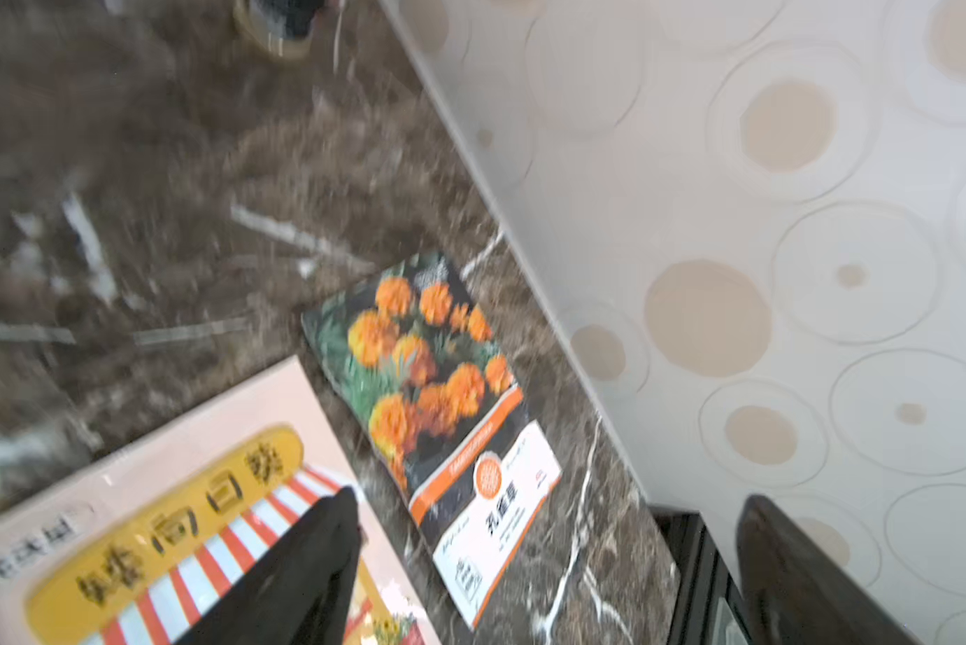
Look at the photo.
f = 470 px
> How long does the marigold packet seen at (400, 335) measure from end to end? I need it in inches.
6.9
